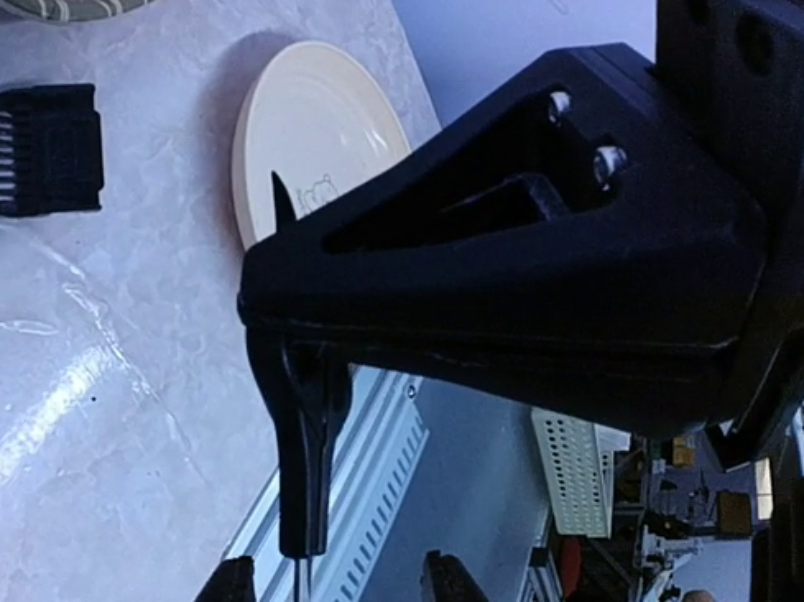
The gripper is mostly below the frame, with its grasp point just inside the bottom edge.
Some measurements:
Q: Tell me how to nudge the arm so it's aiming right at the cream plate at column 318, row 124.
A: Left 0.3 in and up 1.0 in.
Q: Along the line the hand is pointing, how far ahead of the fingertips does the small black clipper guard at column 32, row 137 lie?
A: 5.3 in.
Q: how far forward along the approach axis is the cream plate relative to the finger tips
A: 12.3 in.
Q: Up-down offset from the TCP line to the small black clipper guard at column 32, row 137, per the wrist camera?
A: Up 2.2 in.
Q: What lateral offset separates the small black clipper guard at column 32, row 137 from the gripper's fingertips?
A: Left 4.4 in.
